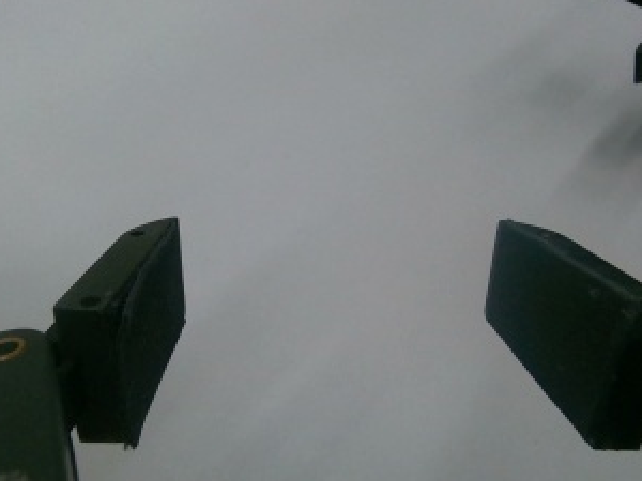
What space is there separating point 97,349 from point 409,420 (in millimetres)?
162

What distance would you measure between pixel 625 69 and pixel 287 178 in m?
0.314

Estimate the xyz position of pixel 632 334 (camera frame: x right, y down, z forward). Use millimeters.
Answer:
(45, 14, 70)

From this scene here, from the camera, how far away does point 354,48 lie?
345 mm

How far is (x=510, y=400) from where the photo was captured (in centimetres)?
21.3

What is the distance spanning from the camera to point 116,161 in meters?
0.246

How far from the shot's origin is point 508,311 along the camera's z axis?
9.7cm

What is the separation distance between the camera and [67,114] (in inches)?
10.22

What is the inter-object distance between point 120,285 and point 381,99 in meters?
0.277

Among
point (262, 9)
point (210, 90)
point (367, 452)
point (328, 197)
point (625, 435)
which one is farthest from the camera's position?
point (262, 9)

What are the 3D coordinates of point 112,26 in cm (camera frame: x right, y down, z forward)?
(-14.4, -14.8, 31.0)

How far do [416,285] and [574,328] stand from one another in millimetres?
159

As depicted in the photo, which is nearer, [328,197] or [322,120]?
[328,197]

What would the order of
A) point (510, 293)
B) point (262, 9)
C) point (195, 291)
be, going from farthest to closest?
point (262, 9) > point (195, 291) > point (510, 293)

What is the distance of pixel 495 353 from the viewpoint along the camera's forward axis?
0.739 feet

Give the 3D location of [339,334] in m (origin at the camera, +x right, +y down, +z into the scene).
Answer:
(0.008, 0.043, 0.215)

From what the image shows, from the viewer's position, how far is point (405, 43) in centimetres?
36.1

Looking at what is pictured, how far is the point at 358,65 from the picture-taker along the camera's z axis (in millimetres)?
335

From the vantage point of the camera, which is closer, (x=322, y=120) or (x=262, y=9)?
(x=322, y=120)

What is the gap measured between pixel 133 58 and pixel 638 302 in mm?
310

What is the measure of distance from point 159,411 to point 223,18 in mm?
281

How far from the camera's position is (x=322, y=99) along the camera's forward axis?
306 millimetres

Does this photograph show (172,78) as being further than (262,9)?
No
